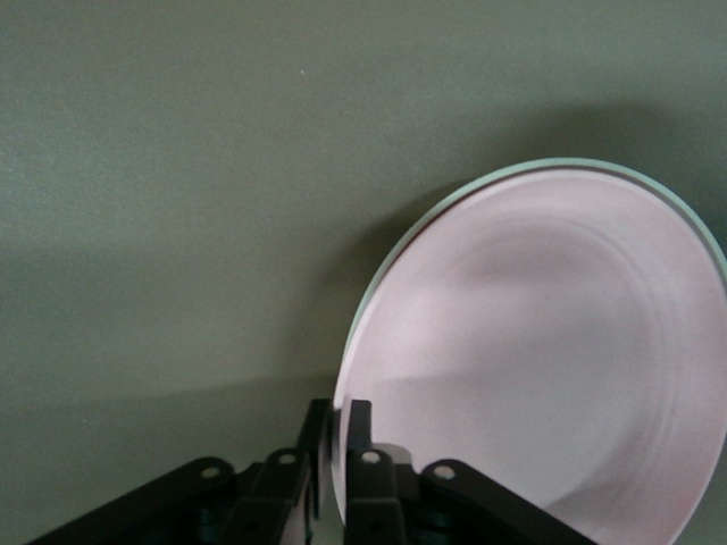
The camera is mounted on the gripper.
Find the depth of point (445, 51).
(a) 0.104 meters
(b) 0.189 meters
(c) 0.344 meters
(b) 0.189 meters
Report the depth value at point (403, 344).
(a) 0.317 meters
(b) 0.169 meters
(c) 0.597 meters
(d) 0.090 meters
(b) 0.169 meters
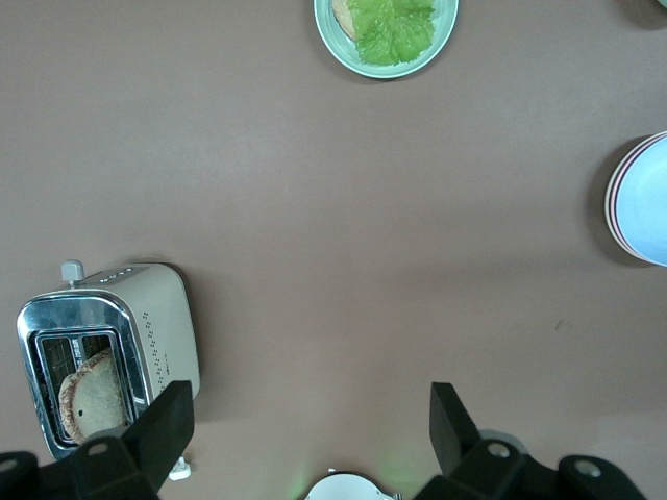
Find the depth of point (340, 478).
(a) 0.457 meters
(b) 1.110 meters
(c) 0.712 meters
(d) 0.293 meters
(c) 0.712 meters
Report the depth value at point (90, 470).
(a) 0.187 meters
(b) 0.097 meters
(b) 0.097 meters
